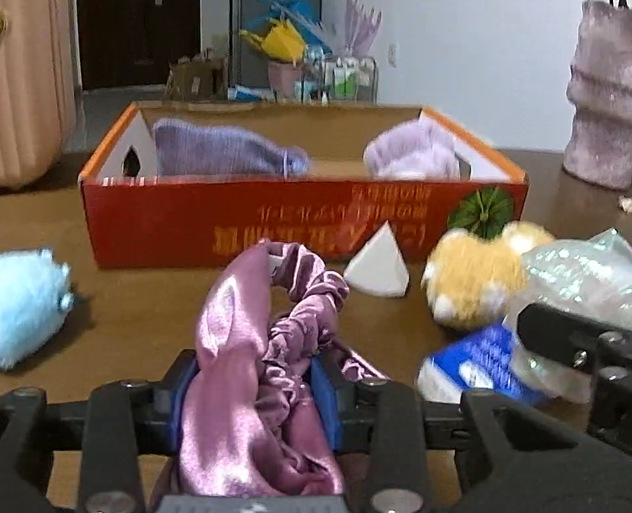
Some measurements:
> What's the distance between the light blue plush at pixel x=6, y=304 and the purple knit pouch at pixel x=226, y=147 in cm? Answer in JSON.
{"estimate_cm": 21.9}
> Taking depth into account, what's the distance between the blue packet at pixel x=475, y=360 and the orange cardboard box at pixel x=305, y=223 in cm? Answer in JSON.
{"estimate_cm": 15.3}
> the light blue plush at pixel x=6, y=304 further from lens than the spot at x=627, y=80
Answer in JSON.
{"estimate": false}
